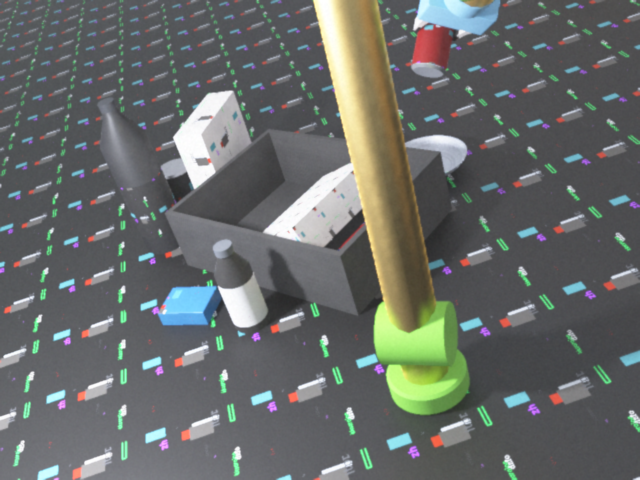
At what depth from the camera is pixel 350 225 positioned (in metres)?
1.46

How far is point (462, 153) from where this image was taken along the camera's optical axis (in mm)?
1527

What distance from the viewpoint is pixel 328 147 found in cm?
151.1

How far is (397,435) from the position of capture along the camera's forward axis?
1.04 m

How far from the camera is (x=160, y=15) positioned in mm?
2872

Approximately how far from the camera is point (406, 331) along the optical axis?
1.00 meters

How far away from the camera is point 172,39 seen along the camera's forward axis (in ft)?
8.58

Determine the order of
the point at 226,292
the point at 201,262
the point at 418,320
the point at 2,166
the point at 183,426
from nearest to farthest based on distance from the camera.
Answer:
the point at 418,320
the point at 183,426
the point at 226,292
the point at 201,262
the point at 2,166

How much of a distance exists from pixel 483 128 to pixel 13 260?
101.8 cm

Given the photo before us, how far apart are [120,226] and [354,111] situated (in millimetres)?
950

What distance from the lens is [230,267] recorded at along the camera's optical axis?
1225 millimetres

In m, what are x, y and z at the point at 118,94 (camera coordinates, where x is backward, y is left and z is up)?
(-2.331, 0.588, 0.424)

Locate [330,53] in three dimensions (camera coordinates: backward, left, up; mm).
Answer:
(-842, -11, 196)

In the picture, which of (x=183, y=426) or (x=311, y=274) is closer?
(x=183, y=426)

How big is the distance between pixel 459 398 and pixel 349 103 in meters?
0.43

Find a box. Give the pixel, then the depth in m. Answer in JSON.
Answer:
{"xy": [190, 306], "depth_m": 1.343}

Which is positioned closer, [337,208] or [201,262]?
[337,208]

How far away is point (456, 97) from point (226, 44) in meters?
0.94
